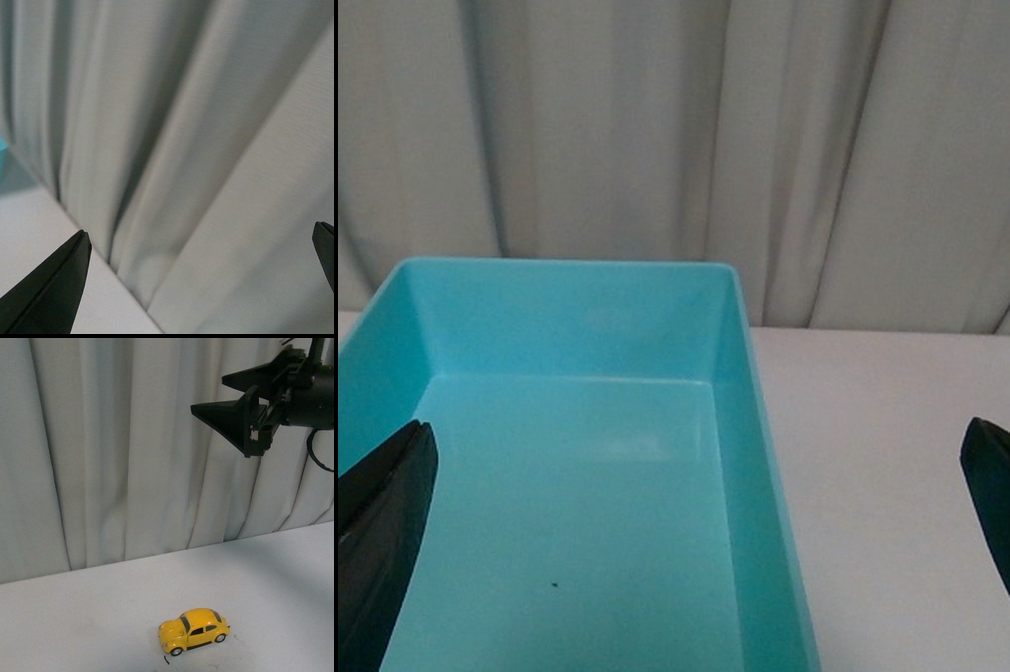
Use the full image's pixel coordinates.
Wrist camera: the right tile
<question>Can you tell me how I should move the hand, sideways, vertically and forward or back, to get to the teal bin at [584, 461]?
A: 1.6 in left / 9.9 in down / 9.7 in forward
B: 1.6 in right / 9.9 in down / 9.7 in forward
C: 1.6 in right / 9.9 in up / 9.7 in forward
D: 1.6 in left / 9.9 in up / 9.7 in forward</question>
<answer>A</answer>
